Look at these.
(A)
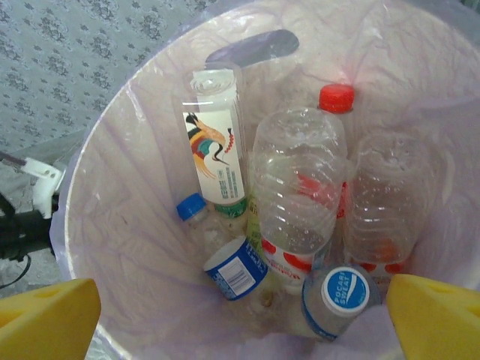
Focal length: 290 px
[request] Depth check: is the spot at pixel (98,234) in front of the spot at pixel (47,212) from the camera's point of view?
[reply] yep
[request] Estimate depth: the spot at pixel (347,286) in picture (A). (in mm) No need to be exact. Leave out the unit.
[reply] 200
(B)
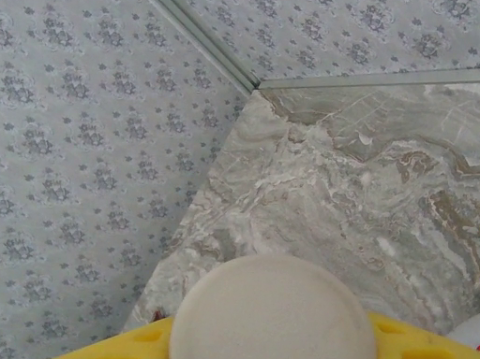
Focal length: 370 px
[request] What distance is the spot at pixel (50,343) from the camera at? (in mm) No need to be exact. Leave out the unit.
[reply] 693
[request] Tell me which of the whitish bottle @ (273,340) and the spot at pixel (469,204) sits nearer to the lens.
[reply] whitish bottle @ (273,340)
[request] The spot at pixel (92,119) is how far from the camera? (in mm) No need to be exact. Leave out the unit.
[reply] 684
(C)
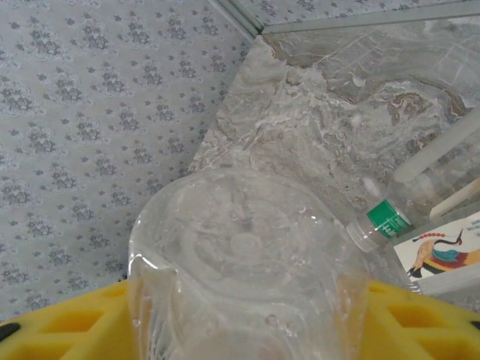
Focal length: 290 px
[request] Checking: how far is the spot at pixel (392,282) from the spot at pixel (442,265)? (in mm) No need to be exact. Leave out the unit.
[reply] 90
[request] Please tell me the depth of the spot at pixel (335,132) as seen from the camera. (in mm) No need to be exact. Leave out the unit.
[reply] 457
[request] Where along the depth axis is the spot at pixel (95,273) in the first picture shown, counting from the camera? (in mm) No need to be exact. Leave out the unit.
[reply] 182
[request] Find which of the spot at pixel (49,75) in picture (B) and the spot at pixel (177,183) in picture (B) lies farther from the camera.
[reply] spot at pixel (177,183) in picture (B)
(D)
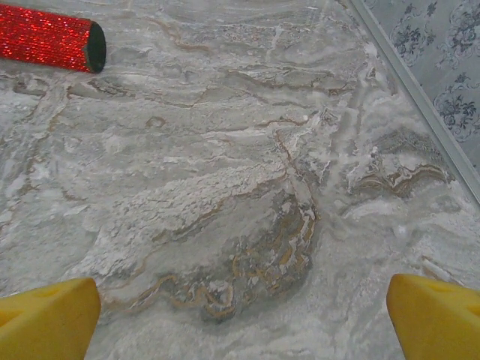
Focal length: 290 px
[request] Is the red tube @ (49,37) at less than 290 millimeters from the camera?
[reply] yep
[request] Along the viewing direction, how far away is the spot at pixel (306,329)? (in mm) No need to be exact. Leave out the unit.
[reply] 174
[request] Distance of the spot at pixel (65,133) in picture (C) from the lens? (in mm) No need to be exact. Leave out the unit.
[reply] 591
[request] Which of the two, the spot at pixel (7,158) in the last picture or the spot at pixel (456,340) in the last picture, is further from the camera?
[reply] spot at pixel (7,158) in the last picture
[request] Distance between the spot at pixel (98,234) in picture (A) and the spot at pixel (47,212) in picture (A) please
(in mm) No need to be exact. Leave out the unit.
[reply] 254
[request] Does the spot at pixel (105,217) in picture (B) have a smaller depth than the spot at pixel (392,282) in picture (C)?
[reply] nope
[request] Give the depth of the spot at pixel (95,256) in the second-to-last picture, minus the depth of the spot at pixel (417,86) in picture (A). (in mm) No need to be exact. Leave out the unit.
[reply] 498
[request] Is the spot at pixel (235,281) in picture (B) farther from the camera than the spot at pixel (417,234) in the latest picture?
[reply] nope
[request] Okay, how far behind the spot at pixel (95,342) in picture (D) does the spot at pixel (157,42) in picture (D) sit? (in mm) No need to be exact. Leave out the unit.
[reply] 110
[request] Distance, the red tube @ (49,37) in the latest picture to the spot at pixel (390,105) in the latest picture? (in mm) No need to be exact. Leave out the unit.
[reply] 287
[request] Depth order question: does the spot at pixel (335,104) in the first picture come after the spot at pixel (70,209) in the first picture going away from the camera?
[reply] yep
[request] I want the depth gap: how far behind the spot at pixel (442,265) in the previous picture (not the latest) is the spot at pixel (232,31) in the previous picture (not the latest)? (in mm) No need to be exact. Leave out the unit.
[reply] 476
